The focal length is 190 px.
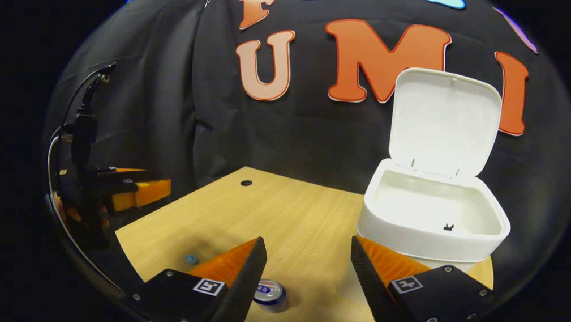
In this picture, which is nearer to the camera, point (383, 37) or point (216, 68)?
point (383, 37)

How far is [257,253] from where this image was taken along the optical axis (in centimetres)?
12.0

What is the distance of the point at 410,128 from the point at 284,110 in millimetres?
445

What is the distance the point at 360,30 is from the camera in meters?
0.34

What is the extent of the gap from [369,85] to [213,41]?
730 mm

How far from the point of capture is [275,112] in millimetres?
652

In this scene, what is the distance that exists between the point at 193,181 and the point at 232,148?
13.67 inches

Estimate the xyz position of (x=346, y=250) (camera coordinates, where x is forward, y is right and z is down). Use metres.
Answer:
(0.397, 0.150, 0.262)

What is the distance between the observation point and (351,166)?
0.58 metres

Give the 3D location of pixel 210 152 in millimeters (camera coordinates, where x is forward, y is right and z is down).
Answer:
(908, -402, -53)

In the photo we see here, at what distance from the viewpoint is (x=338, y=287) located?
11.11 inches

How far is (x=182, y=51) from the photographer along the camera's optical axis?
62.9 centimetres

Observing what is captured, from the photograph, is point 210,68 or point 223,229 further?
point 210,68

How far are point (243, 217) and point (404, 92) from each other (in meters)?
0.57

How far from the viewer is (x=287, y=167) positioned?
752 mm

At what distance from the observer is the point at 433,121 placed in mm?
234

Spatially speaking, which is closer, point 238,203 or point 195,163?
point 238,203

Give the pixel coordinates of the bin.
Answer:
(428, 237)

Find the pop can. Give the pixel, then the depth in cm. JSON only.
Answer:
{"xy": [269, 292], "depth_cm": 23.4}
